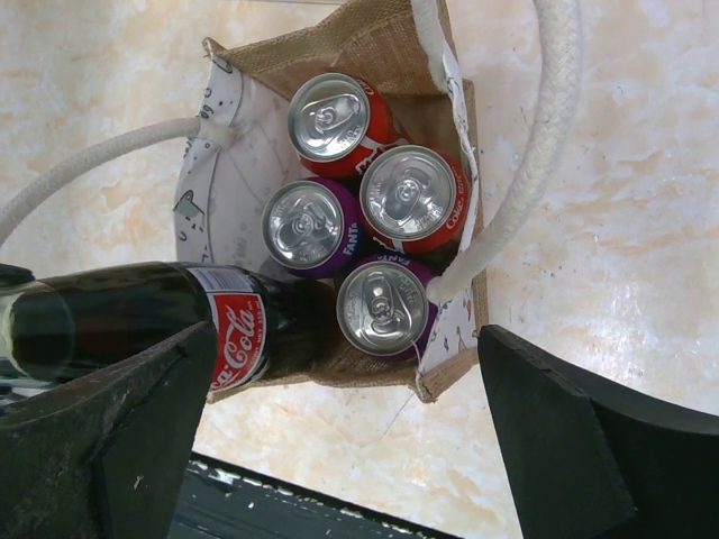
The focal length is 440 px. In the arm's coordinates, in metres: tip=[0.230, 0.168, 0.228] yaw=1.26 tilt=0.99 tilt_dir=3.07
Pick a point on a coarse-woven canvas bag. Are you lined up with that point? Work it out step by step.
Coarse-woven canvas bag: at (367, 39)
Going straight down, the gripper lands at: (413, 322)
Error right in the picture ≈ -0.021 m
Error up in the picture ≈ 0.161 m
Picture right, in the arm's axes = (cos(yaw), sin(yaw)) = (cos(1.26), sin(1.26)) = (0.306, 0.952)
Picture up, in the arm's axes = (-sin(yaw), cos(yaw)) = (-0.952, 0.306)
Move = error right × picture right + error up × picture up = -0.021 × (0.306, 0.952) + 0.161 × (-0.952, 0.306) = (-0.160, 0.029) m
Goal = tip + move = (0.230, 0.168) + (-0.160, 0.029) = (0.070, 0.197) m
Distance to move = √((-0.160)² + 0.029²) = 0.163 m
Lined up (within 0.02 m)? 0.163 ≥ 0.02, so no
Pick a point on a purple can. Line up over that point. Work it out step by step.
Purple can: at (310, 218)
Going straight down, the gripper lands at: (413, 322)
Error right in the picture ≈ -0.062 m
Error up in the picture ≈ 0.062 m
Picture right, in the arm's axes = (cos(yaw), sin(yaw)) = (cos(1.26), sin(1.26)) = (0.306, 0.952)
Picture up, in the arm's axes = (-sin(yaw), cos(yaw)) = (-0.952, 0.306)
Move = error right × picture right + error up × picture up = -0.062 × (0.306, 0.952) + 0.062 × (-0.952, 0.306) = (-0.078, -0.040) m
Goal = tip + move = (0.230, 0.168) + (-0.078, -0.040) = (0.152, 0.128) m
Distance to move = √((-0.078)² + (-0.040)²) = 0.088 m
Lined up to begin with (within 0.02 m)? 0.088 ≥ 0.02, so no
